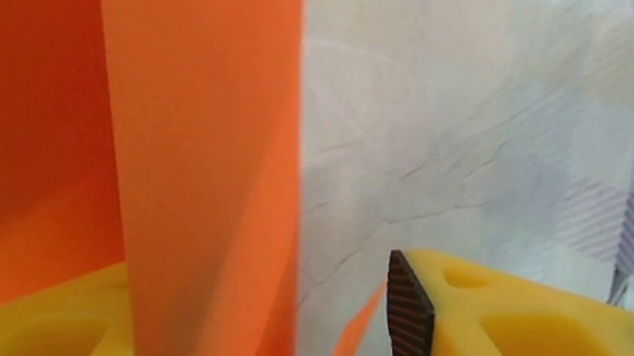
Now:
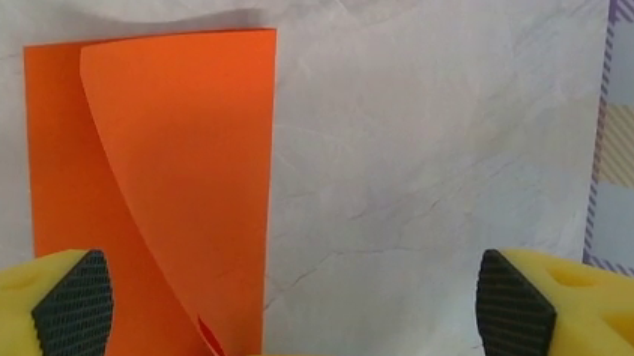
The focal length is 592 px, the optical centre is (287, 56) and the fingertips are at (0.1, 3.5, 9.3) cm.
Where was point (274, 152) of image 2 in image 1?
[306, 75]
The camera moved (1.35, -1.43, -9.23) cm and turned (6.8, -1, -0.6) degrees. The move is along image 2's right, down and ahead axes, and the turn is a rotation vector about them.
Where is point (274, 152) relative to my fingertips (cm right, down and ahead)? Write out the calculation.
Same point in image 1: (306, 75)
Lens distortion: small
Corrected for the turn = (306, 75) rotated by (-6.8, 1, 0.6) degrees = (316, 146)
Parallax in x = 316 - 274 = 42 px
Pixels from centre = 316 - 287 = 29 px
Depth = (focal length · move right - pixels from centre · move ahead) / parallax = (592 · 1.35 - 29 · (-9.23)) / 42 = (799.2 - (-267.67)) / 42 = 1066.87 / 42 = 25.4 cm
Right of the camera = (x - centre x) · depth / focal length = (274 - 287) · 25.4 / 592 = -0.6 cm
Down from the camera = (y - centre y) · depth / focal length = (152 - 56) · 25.4 / 592 = 4.1 cm
Offset = (right, down, depth) - fingertips = (-0.6, 4.1, 25.4) - (0.1, 3.5, 9.3) = (-0.7, 0.6, 16.1) cm
Would closing now pinch that exact spot? no
